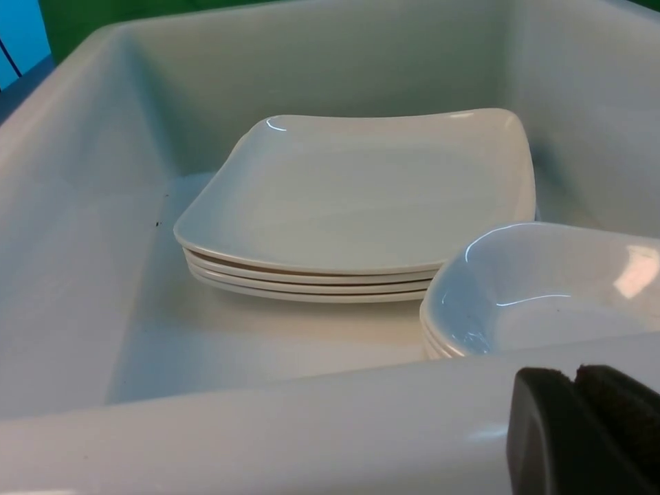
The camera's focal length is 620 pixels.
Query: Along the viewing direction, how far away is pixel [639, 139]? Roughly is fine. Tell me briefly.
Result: In camera coordinates, pixel [639, 139] has a depth of 38 cm.
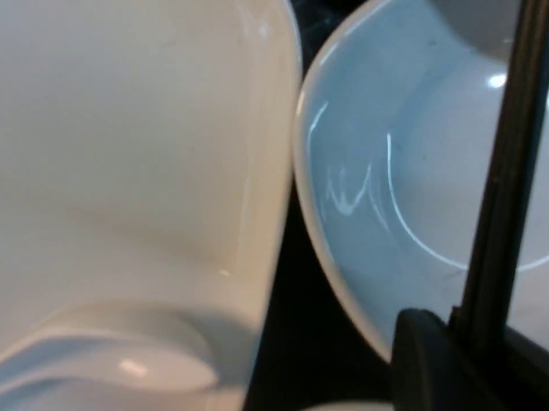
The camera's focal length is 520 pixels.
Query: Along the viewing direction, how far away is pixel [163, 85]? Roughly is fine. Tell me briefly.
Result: In camera coordinates, pixel [163, 85] has a depth of 15 cm.
